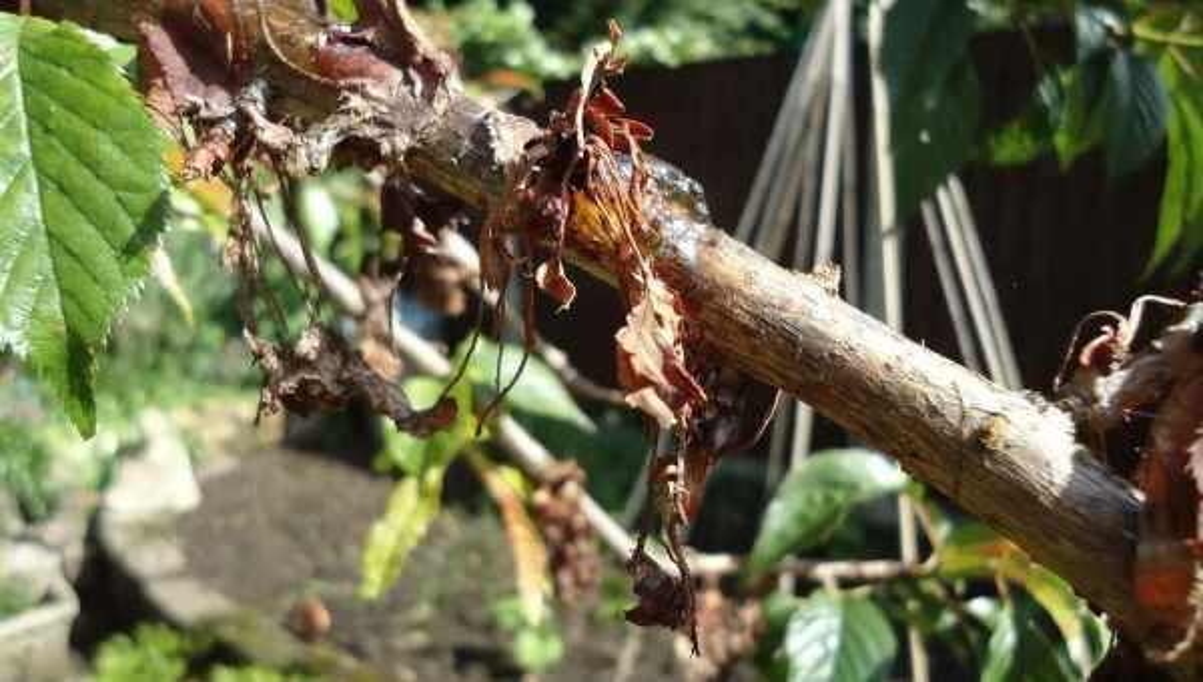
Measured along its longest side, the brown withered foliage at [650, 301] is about 109 mm.
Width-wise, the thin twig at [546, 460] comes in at 7 mm.
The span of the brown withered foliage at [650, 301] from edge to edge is 33 mm.
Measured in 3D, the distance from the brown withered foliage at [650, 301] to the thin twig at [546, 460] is 315 mm.
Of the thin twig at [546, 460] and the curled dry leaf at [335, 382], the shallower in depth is the curled dry leaf.
